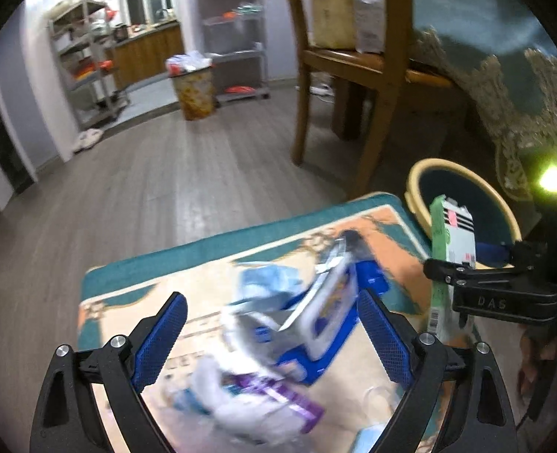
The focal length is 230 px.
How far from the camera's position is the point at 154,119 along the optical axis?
4.059 ft

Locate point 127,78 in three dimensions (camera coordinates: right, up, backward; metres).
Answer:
(-2.011, 2.013, -2.061)

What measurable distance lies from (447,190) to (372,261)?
32.9 cm

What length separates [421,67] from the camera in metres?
0.300

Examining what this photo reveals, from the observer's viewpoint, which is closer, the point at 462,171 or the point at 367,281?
the point at 367,281

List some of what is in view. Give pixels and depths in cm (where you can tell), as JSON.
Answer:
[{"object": "teal lace cloth", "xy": [494, 61]}, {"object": "wooden chair", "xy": [347, 75], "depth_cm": 39.2}, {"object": "full yellow bin", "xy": [194, 91], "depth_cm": 97.8}]

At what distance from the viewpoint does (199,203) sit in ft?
2.246

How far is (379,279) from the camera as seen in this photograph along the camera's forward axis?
0.735 ft

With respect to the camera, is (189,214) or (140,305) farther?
(189,214)

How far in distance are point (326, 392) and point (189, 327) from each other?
16.2 centimetres

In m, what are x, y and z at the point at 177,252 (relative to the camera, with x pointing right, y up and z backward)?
(-0.133, -0.034, -0.279)

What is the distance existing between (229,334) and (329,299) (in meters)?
0.096

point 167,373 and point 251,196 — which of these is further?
point 251,196

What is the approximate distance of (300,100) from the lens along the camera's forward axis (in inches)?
24.70

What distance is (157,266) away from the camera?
266 millimetres

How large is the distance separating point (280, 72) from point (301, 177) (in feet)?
3.649

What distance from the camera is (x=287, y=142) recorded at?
2.927 ft

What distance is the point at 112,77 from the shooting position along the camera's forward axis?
5.853ft
